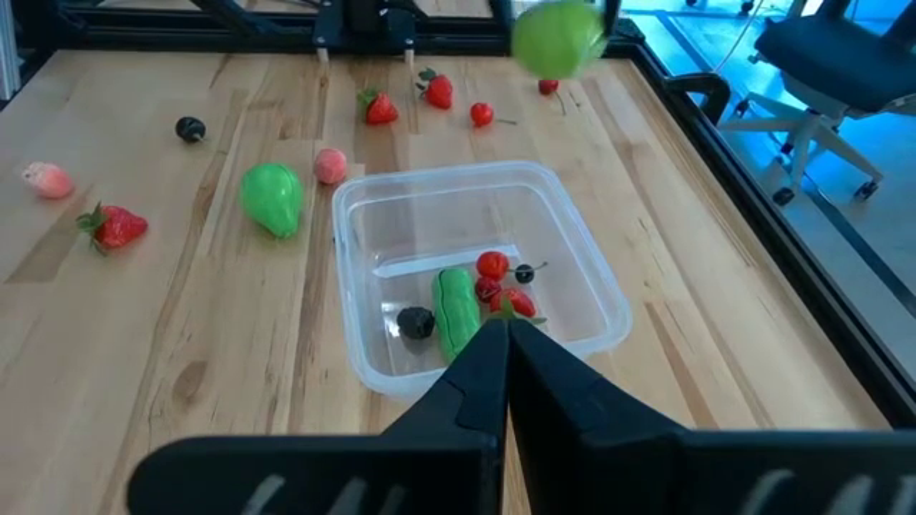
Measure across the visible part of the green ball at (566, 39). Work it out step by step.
Actual size ≈ 4.7 cm
Edges: (513, 45), (603, 35)
Apparent size = √((603 - 513)² + (45 - 35)²) = 91 px
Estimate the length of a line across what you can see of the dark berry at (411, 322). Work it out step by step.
Actual size ≈ 2.7 cm
Edges: (397, 322), (434, 322)
Apparent size = 434 - 397 = 37 px
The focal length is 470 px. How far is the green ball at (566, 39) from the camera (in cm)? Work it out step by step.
Depth = focal length · actual size / apparent size = 470 · 4.7 / 91 = 24.3 cm
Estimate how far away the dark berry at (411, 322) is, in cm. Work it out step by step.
Depth = focal length · actual size / apparent size = 470 · 2.7 / 37 = 34.3 cm
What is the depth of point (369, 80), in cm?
55.6
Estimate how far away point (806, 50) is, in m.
1.754
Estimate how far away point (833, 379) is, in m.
0.349
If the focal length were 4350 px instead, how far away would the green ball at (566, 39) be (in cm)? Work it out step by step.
Depth = focal length · actual size / apparent size = 4350 · 4.7 / 91 = 224.7 cm
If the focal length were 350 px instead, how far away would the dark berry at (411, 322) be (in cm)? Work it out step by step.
Depth = focal length · actual size / apparent size = 350 · 2.7 / 37 = 25.5 cm
